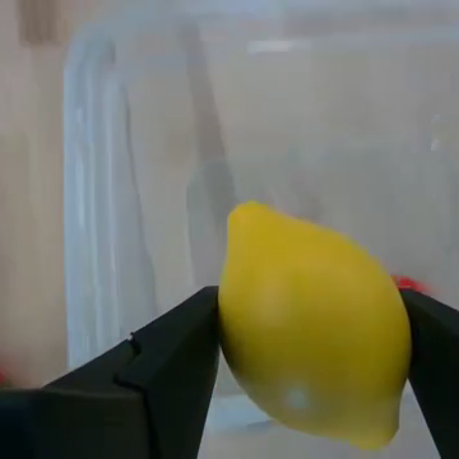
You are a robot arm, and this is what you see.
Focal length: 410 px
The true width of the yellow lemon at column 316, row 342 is 4.3cm.
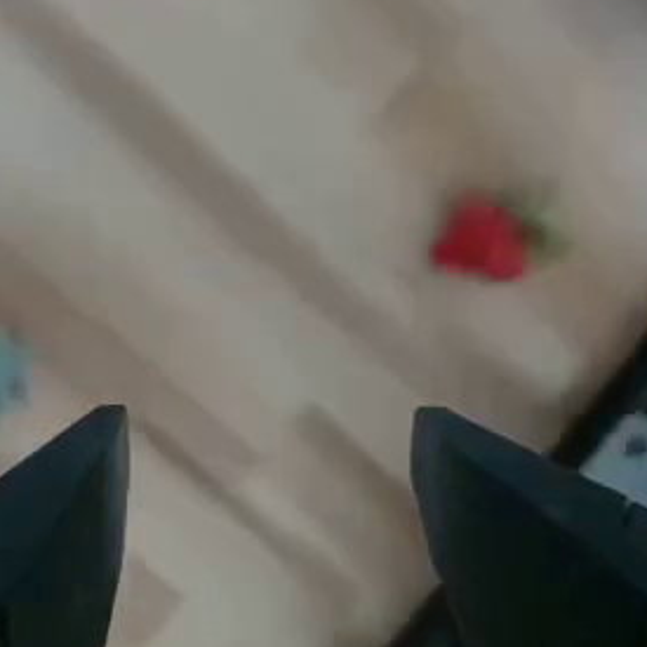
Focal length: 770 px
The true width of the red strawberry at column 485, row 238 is 3.2cm.
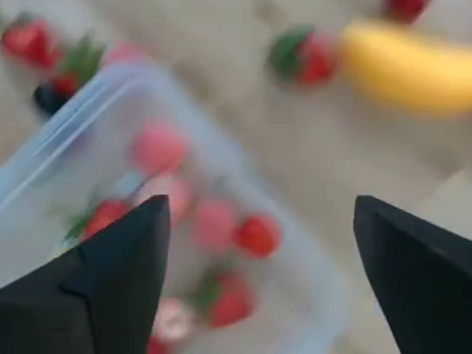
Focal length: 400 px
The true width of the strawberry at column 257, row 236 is 2.4cm.
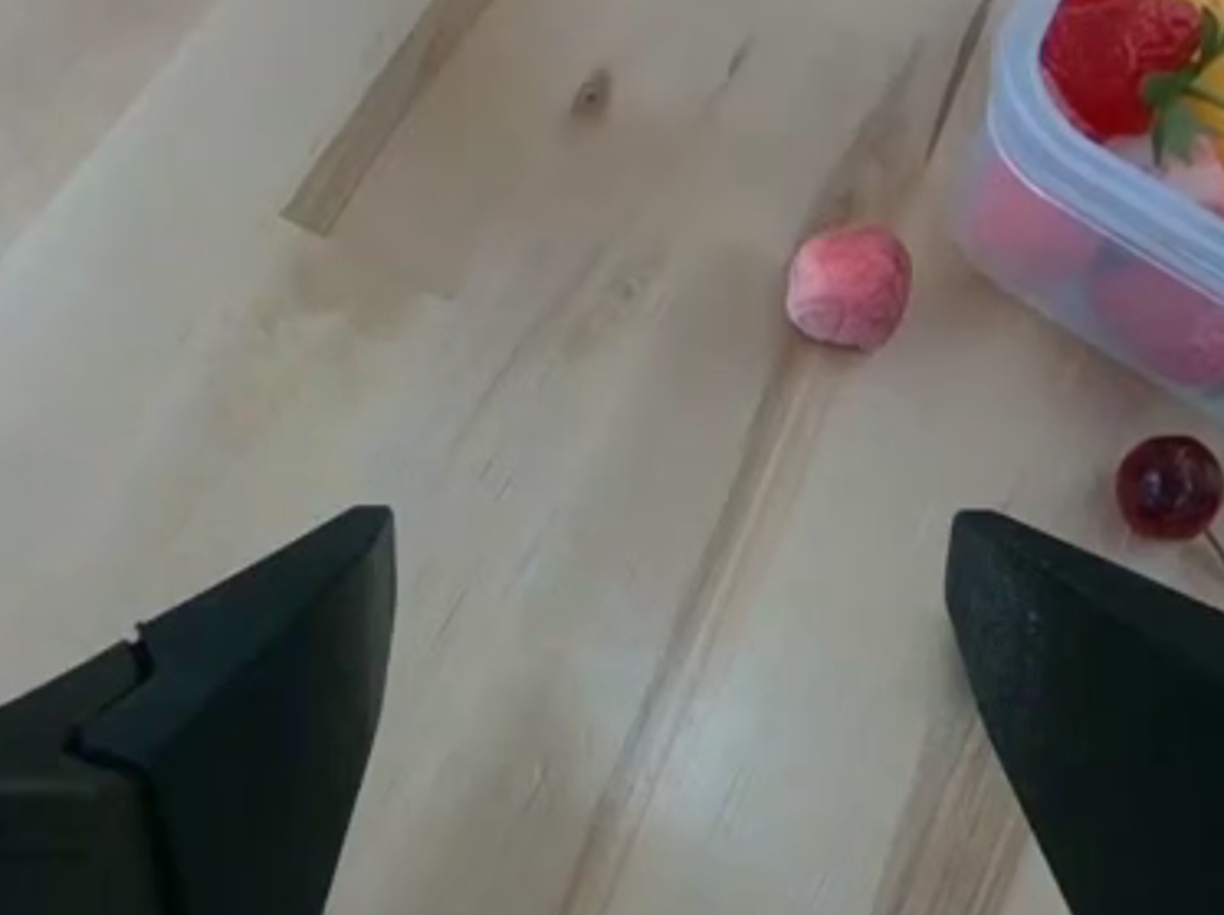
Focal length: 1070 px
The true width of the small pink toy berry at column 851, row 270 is 2.5cm.
